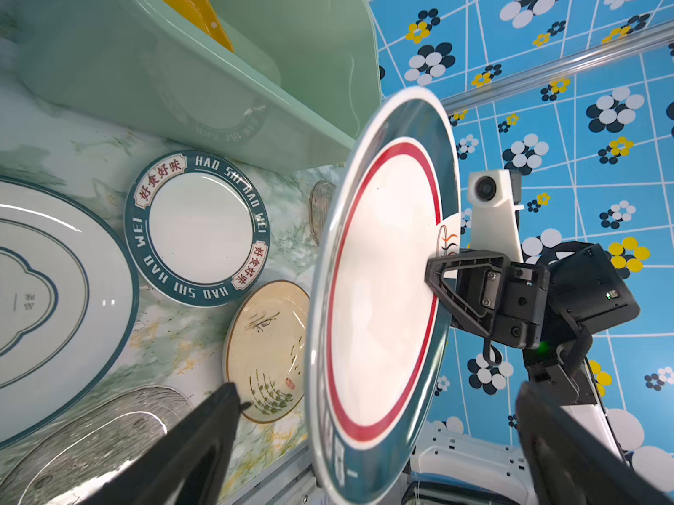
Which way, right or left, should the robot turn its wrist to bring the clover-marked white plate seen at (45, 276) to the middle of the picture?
left
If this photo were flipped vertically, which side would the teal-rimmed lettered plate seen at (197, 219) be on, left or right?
left
